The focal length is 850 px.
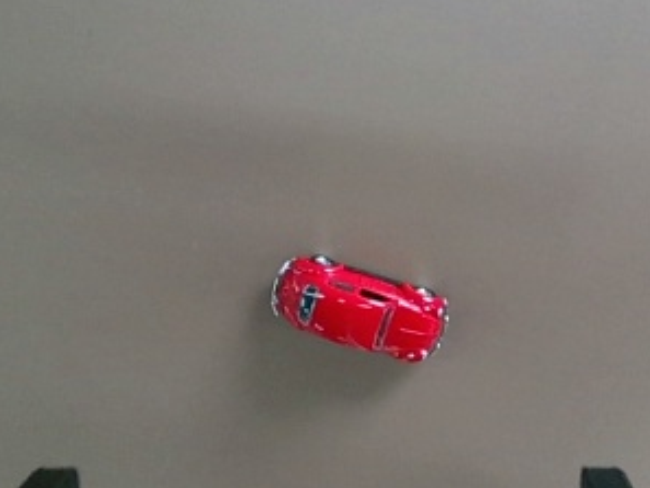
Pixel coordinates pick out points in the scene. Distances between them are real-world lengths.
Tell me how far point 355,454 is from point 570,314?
0.568 feet

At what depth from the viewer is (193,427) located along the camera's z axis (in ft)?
1.943

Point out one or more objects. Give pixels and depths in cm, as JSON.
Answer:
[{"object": "toy", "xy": [362, 309], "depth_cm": 52.1}]

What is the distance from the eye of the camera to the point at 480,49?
505 millimetres

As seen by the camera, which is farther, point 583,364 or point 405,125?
point 583,364

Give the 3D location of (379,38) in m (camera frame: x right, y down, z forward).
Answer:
(0.033, -0.125, 0.508)

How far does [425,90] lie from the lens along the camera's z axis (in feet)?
1.690

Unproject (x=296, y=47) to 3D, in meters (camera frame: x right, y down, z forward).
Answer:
(-0.017, -0.121, 0.513)

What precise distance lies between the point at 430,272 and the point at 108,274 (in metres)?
0.208

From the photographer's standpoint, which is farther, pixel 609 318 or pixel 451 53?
pixel 609 318

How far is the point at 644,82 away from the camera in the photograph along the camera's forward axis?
0.504 metres

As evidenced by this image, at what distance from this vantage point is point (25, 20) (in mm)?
520

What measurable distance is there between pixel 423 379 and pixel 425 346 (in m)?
0.043

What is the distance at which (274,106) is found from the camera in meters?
0.525

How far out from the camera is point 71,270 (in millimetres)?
565

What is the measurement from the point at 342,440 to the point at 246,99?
239 millimetres

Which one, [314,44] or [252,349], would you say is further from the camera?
[252,349]

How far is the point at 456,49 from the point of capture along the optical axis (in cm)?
50.6
